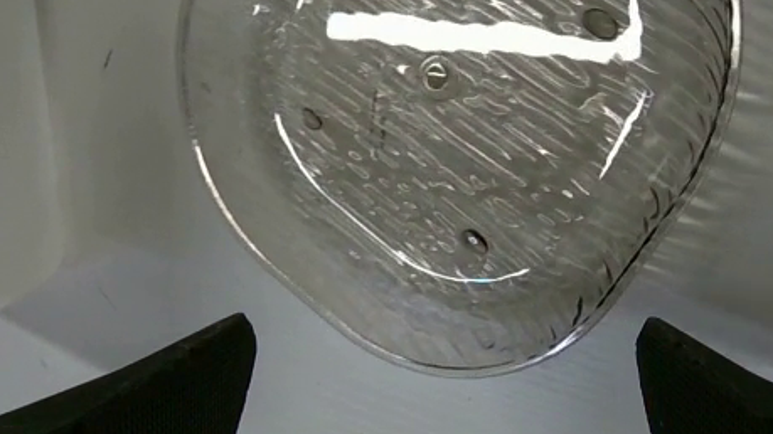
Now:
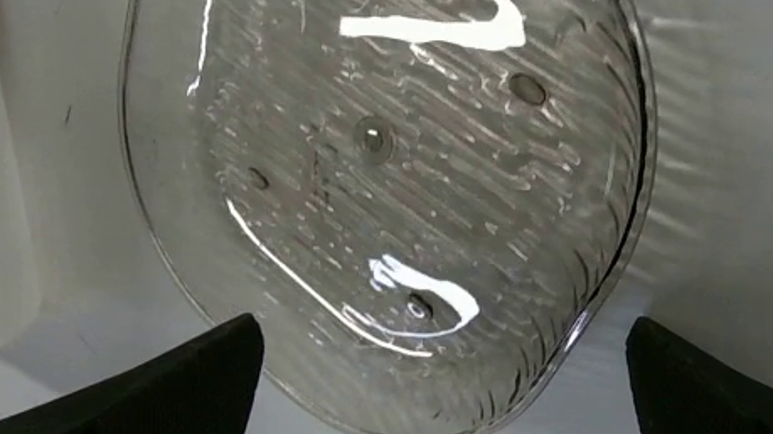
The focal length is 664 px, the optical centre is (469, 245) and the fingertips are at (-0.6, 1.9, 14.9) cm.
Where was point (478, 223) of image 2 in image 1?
[541, 157]
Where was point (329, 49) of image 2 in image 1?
out of view
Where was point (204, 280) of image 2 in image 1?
[248, 221]
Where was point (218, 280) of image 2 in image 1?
[262, 221]
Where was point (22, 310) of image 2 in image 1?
[41, 266]
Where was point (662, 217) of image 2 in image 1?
[730, 147]
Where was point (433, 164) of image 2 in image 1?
[497, 98]
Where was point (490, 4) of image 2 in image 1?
out of view
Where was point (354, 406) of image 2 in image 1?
[398, 342]
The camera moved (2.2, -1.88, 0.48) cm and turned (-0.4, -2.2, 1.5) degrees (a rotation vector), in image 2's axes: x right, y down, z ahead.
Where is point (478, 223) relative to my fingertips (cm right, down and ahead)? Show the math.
Same point in image 1: (541, 157)
Lens distortion: small
Without the rotation = (541, 157) rotated by (0.4, 2.2, -1.5) degrees = (565, 150)
Shift in x = 565 - 478 = 87 px
Pixels from centre = 565 - 469 = 96 px
Depth = (focal length * move right - pixels from centre * move ahead) / shift = (664 * 2.2 - 96 * 0.48) / 87 = (1460.8 - 46.08) / 87 = 1414.72 / 87 = 16.3 cm
Right of the camera = (x - centre x) * depth / focal length = (478 - 469) * 16.3 / 664 = 0.2 cm
Down from the camera = (y - centre y) * depth / focal length = (223 - 245) * 16.3 / 664 = -0.5 cm
From the fingertips = (right, down, depth) - fingertips = (0.2, -0.5, 16.3) - (-0.6, 1.9, 14.9) = (0.8, -2.4, 1.4) cm
Between the fingers? no
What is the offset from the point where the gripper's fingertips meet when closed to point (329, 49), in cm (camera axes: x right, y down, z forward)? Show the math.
Same point in image 1: out of view, so can't triangulate
Depth by eye ≈ 17.1 cm
Right of the camera = (x - centre x) * depth / focal length = (329 - 469) * 17.1 / 664 = -3.6 cm
Down from the camera = (y - centre y) * depth / focal length = (49 - 245) * 17.1 / 664 = -5.0 cm
From the fingertips = (right, down, depth) - fingertips = (-3.6, -5.0, 17.1) - (-0.6, 1.9, 14.9) = (-3.0, -6.9, 2.2) cm
Between the fingers? no
